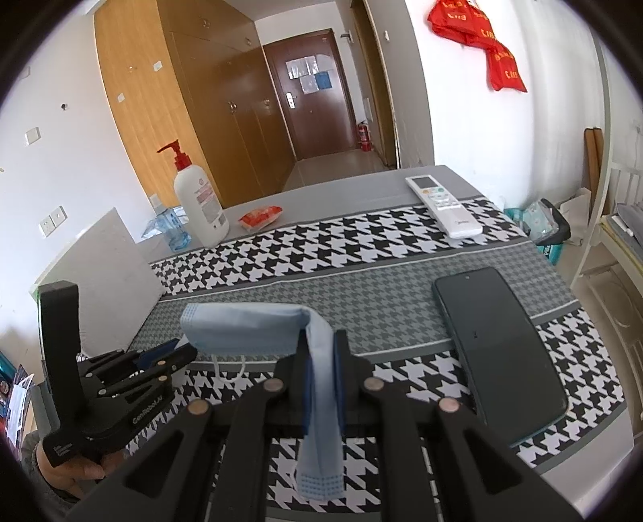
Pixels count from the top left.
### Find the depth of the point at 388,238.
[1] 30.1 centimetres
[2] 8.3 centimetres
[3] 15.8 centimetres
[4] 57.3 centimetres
[1]

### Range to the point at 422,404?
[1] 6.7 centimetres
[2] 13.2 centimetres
[1]

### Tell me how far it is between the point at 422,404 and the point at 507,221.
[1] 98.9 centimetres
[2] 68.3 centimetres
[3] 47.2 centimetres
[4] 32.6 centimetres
[4]

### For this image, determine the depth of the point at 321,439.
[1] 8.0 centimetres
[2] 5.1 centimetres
[1]

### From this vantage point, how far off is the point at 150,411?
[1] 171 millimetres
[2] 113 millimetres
[2]

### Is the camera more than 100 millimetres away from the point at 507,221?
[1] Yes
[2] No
[1]

